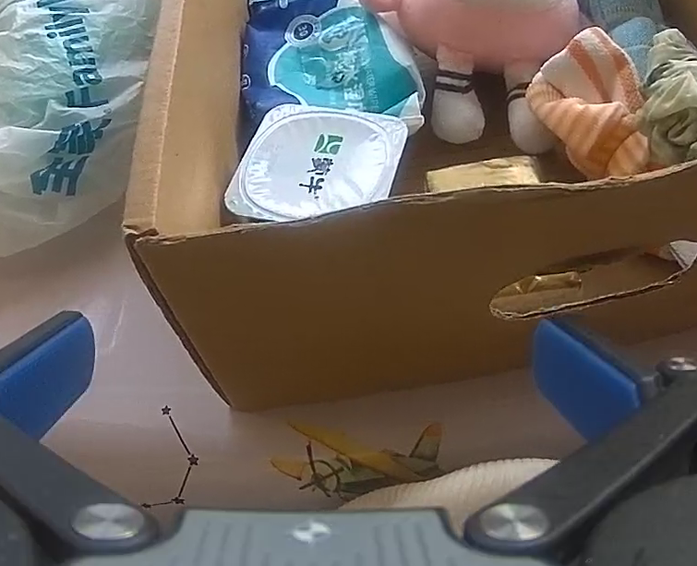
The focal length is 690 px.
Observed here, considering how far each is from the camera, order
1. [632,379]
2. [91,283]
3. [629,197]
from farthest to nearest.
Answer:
[91,283], [629,197], [632,379]

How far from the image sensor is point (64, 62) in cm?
33.2

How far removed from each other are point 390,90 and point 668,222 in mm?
157

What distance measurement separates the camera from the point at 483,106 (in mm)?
334

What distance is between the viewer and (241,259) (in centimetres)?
19.2

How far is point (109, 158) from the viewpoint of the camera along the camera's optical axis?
0.34 meters

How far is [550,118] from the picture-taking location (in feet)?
0.96

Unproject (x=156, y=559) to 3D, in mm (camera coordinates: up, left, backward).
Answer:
(-25, 17, -57)

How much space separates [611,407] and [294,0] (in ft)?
1.09

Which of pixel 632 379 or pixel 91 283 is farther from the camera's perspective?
pixel 91 283

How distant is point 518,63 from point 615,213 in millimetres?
151

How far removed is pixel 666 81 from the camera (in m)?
0.27

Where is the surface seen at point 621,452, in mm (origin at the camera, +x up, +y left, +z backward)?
(-20, -31, -73)

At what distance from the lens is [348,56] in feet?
1.07

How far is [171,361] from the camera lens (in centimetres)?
30.0

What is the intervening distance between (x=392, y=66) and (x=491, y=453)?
0.597 feet

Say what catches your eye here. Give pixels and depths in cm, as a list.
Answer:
- sealed white cup [315,163]: 26.9 cm
- pink plush toy [486,0]: 30.8 cm
- orange striped cloth [586,102]: 28.9 cm
- knotted white plastic bag [24,93]: 32.1 cm
- crumpled greenish cloth [685,102]: 25.4 cm
- open cardboard box [393,277]: 20.8 cm

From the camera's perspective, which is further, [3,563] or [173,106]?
[173,106]
